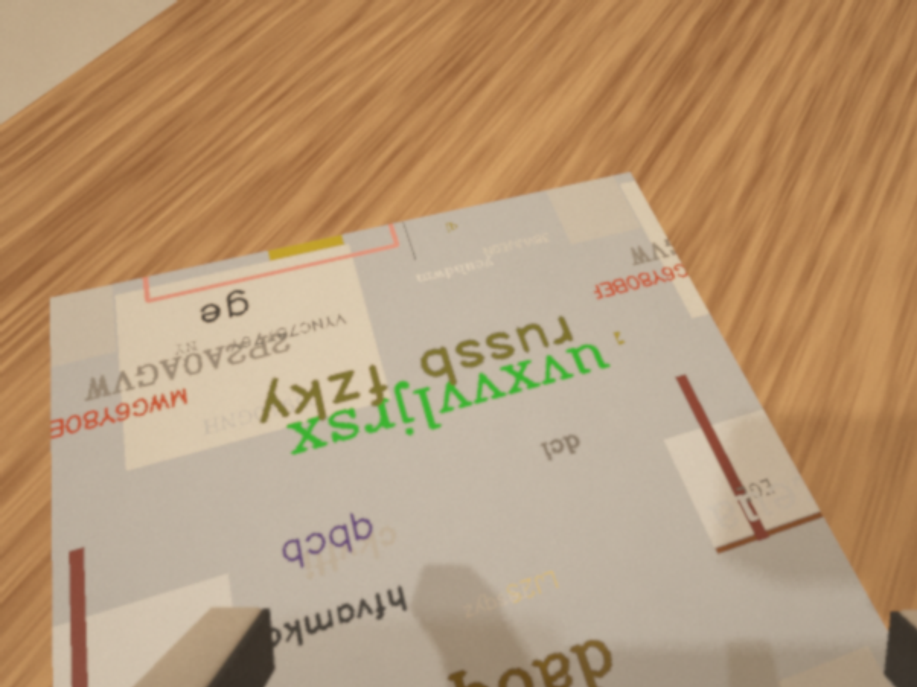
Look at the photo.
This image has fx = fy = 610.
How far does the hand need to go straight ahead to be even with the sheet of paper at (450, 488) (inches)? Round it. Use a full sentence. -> Depth-wise, along the approach, the sheet of paper at (450, 488) lies in front of the fingers by 3 in.
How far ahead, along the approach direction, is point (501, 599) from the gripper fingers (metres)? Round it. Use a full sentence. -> The forward distance from the fingertips along the tool axis to point (501, 599) is 0.06 m.
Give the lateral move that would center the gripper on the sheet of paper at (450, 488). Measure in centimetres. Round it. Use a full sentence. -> To line the gripper up with the sheet of paper at (450, 488), it needs to move 3 cm left.
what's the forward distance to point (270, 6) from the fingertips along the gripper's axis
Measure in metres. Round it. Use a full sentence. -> The forward offset of point (270, 6) from the gripper's fingertips along the gripper's axis is 0.20 m.
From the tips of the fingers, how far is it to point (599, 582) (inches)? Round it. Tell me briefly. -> The distance separating point (599, 582) from the fingertips is 3 in.
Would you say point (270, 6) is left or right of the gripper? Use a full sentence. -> From the hand's current position, point (270, 6) is to the left.
